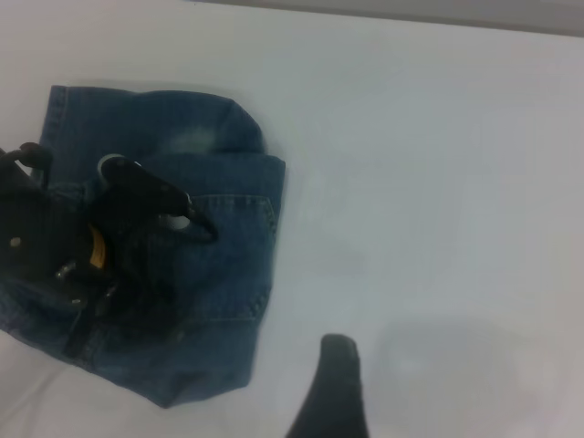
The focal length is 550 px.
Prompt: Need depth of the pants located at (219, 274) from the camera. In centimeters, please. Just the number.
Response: 52.1

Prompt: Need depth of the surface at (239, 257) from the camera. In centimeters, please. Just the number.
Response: 52.4

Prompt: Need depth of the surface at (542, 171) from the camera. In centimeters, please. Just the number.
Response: 54.8

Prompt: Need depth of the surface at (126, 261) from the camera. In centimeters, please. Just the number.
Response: 50.7

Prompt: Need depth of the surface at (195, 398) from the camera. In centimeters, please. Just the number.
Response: 50.9

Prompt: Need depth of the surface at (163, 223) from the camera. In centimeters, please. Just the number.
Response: 52.2

